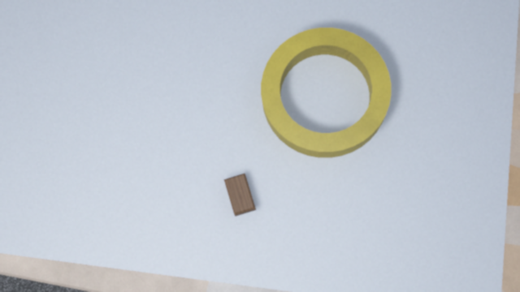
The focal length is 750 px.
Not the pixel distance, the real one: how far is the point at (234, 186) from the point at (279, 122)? ~64 mm
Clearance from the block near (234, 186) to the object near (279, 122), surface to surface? ~42 mm
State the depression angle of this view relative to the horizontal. ~77 deg
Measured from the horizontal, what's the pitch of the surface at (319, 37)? ~0 deg
